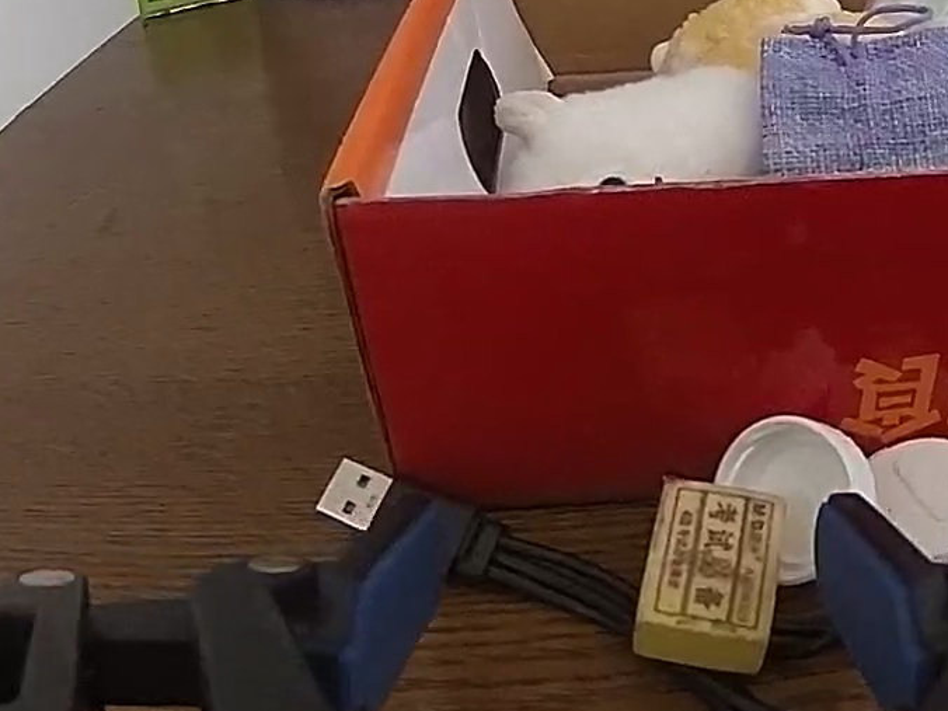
**Question:** For the yellow-brown block at (714, 571), the stationary target, which direction must the red cardboard box at (922, 288) be moved horizontally in the image?
**Answer:** left

**Question:** Does the yellow-brown block at (714, 571) span more than 5.1 centimetres in width?
**Answer:** No.

**Question:** To bring the yellow-brown block at (714, 571) over to the red cardboard box at (922, 288), does the robot need to move it down or up in the image?
**Answer:** up

